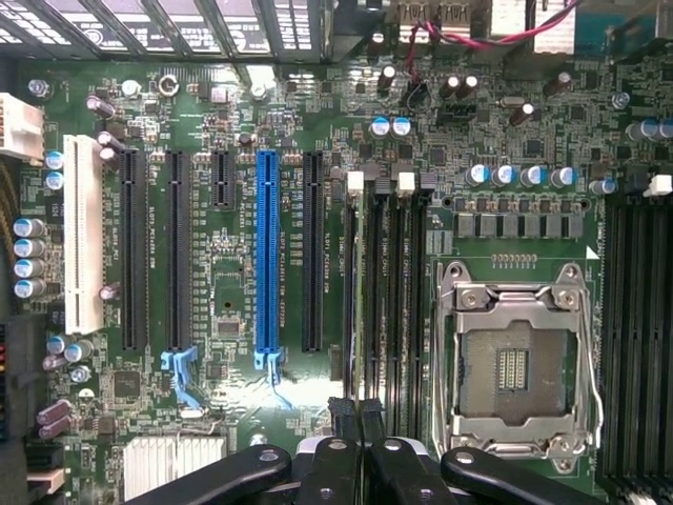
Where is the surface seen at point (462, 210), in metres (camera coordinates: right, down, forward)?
(0.060, -0.022, 0.196)

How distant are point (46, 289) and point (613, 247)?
269 millimetres

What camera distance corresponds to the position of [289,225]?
194 millimetres

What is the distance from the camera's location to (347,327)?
0.195 m

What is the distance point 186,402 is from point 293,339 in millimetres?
58

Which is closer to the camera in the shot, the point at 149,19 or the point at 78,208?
the point at 149,19

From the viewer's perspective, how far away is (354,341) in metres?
0.193

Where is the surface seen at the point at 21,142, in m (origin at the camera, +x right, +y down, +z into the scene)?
(-0.134, -0.049, 0.175)

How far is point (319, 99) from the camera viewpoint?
192 millimetres

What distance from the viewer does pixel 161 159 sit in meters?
0.192

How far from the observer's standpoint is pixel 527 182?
0.633 ft

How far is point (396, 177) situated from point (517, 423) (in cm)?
13.1

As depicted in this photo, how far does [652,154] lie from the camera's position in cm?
19.8

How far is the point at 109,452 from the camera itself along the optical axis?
195 mm

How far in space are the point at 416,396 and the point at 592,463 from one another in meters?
0.095

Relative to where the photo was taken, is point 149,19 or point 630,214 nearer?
point 149,19

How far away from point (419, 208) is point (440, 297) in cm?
4.3

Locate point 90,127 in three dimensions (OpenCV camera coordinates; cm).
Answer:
(-11.3, -6.0, 18.9)

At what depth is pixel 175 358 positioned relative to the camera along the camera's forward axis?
0.597 ft

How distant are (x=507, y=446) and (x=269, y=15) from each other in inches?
8.40

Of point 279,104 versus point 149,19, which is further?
point 279,104
